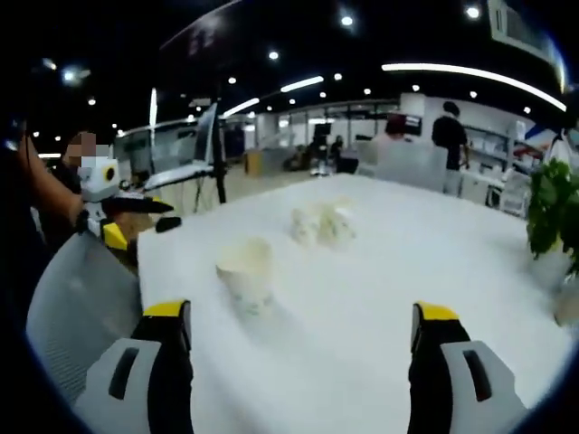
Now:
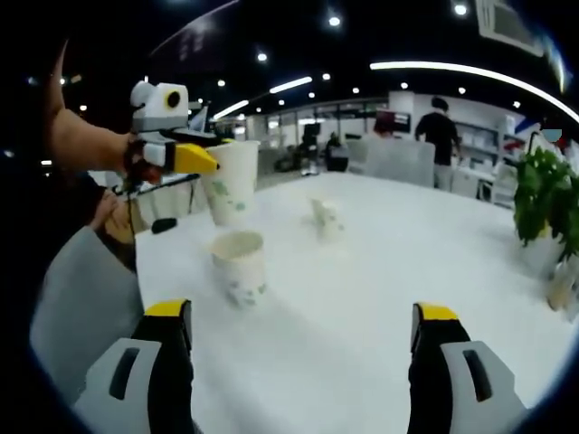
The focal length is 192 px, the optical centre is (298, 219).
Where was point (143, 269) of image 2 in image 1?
[145, 270]
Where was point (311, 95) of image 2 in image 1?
[322, 94]
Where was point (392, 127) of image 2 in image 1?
[403, 130]
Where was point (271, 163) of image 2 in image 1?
[280, 162]
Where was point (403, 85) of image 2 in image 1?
[415, 87]
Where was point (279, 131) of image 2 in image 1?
[289, 130]
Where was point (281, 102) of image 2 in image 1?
[292, 101]
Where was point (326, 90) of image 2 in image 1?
[337, 90]
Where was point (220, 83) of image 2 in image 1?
[230, 80]
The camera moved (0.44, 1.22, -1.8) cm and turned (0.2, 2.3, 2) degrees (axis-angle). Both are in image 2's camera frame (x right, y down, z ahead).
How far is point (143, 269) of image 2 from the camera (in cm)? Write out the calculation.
Match in image 1: (145, 270)
Lens distortion: too large to triangulate
Depth ~ 32.1 cm
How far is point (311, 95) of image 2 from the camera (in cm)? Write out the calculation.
Match in image 1: (322, 94)
Lens distortion: too large to triangulate
Depth ~ 494.9 cm
